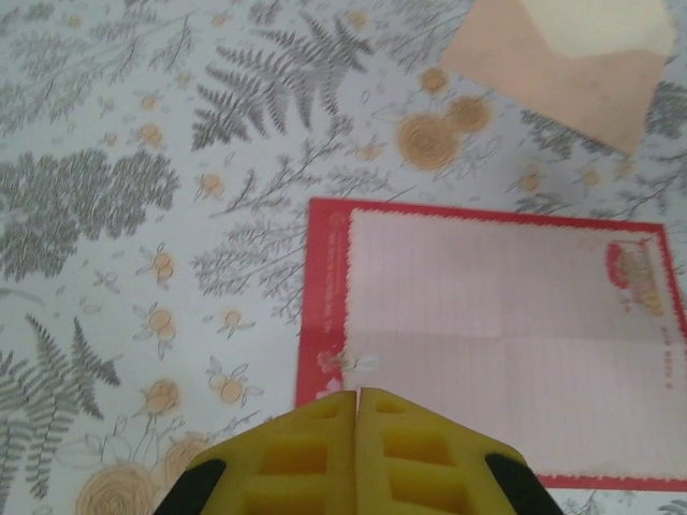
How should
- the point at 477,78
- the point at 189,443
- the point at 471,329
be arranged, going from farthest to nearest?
1. the point at 477,78
2. the point at 471,329
3. the point at 189,443

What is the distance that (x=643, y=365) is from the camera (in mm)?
260

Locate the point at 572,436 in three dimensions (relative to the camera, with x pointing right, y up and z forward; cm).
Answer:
(13.3, -10.5, 24.4)

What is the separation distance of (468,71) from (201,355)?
0.28 m

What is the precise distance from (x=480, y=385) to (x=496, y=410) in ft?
0.05

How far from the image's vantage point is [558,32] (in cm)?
34.2

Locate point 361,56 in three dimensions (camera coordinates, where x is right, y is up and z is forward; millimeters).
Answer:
(11, 156, 321)

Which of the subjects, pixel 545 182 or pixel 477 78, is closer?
pixel 545 182

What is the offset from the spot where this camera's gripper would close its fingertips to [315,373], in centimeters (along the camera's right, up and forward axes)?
(-2.1, -3.4, 15.2)

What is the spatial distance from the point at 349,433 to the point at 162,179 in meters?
0.26

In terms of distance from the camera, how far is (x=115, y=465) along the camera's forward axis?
22.5 cm

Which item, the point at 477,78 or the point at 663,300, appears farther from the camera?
the point at 477,78

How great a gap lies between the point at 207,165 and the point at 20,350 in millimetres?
156

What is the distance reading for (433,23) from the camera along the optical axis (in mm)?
336

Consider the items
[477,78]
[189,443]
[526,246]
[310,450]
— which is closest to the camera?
[310,450]

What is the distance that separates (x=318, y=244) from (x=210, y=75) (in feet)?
0.51

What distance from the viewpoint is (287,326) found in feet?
0.83

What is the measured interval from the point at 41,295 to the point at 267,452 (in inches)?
9.78

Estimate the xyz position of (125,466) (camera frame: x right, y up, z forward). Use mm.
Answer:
(-121, -113, 225)

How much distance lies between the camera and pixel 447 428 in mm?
72

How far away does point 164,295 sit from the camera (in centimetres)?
25.5

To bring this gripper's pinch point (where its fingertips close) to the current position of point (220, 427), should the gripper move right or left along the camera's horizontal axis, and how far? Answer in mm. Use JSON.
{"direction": "left", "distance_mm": 73}

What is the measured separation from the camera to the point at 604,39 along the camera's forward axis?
0.34 m

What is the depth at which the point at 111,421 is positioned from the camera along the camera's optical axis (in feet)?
0.76

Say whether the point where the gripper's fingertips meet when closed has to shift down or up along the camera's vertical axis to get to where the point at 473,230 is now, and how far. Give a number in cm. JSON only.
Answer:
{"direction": "up", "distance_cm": 5.3}

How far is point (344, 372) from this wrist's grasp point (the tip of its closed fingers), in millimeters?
157
